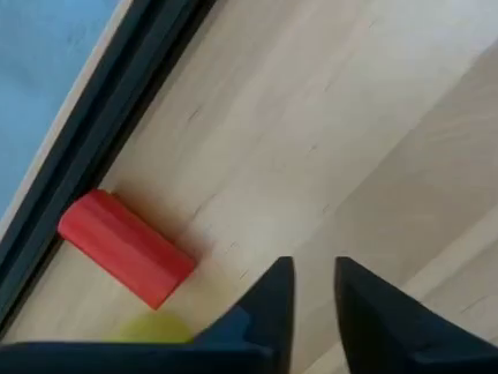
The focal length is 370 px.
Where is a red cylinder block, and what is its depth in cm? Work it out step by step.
Pixel: (125, 249)
Edge pixels: (74, 203), (178, 285)
Size in the image = √((178 − 74)² + (285 − 203)²) = 132 px
True size ≈ 6.3 cm
Depth = focal length × true size / size in the image = 370 × 6.3 / 132 = 17.7 cm
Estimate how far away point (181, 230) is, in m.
0.188
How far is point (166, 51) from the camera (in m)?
0.164
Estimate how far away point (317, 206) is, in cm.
16.9
